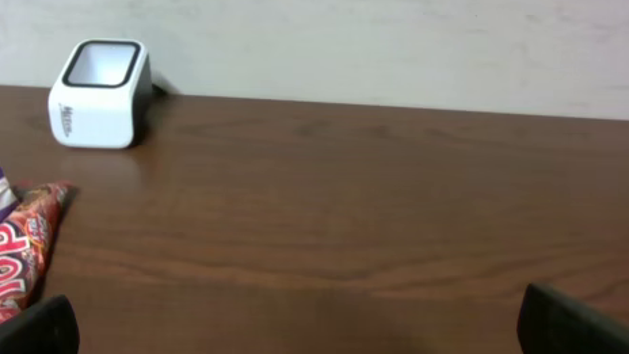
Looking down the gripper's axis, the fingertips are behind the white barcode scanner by 377 mm.
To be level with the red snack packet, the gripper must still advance 165 mm.
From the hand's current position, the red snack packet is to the left.
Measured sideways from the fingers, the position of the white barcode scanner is 198 mm left.
